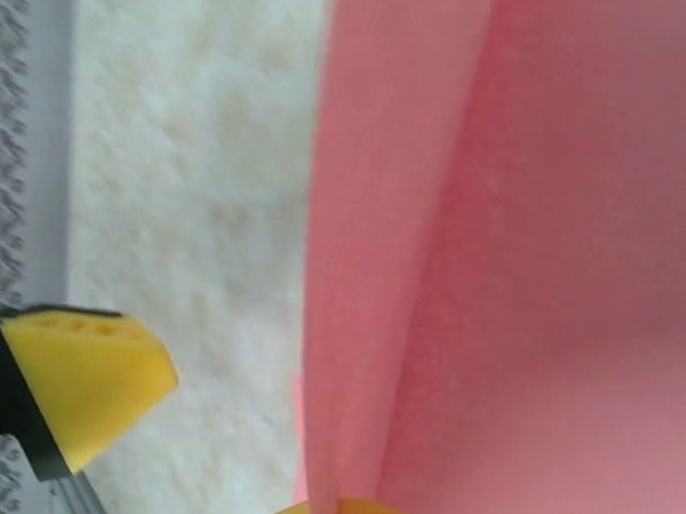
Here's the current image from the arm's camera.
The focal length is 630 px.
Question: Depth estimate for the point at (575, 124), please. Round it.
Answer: Somewhere near 15 cm.

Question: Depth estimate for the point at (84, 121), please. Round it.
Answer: Somewhere near 57 cm.

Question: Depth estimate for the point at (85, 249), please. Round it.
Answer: Somewhere near 56 cm.

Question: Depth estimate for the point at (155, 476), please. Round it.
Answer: Somewhere near 40 cm.

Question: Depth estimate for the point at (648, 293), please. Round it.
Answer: Somewhere near 14 cm.

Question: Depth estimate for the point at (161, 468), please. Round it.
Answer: Somewhere near 39 cm.

